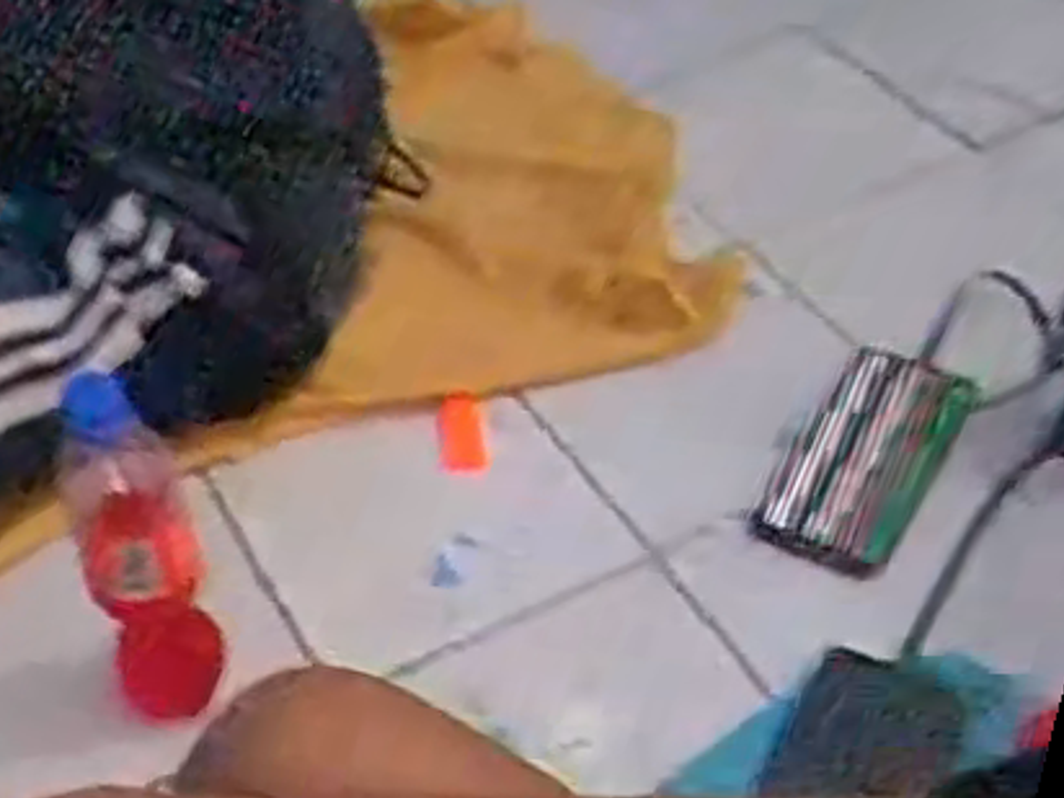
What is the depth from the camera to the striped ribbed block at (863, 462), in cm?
88.1
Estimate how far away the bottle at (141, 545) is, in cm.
71.4
